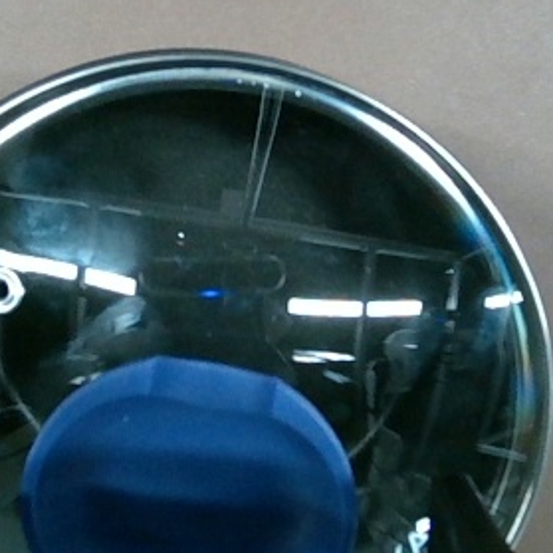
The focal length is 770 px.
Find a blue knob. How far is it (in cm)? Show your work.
Position in the image: (187, 506)
Edges: (23, 476), (357, 536)
Span in pixels = √((357 − 23)² + (536 − 476)²) = 339 px
True span ≈ 6.0 cm
Depth = focal length × true span / span in pixels = 770 × 6.0 / 339 = 13.6 cm
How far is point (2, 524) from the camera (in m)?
0.19
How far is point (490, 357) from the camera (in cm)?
18.6
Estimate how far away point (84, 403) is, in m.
0.13
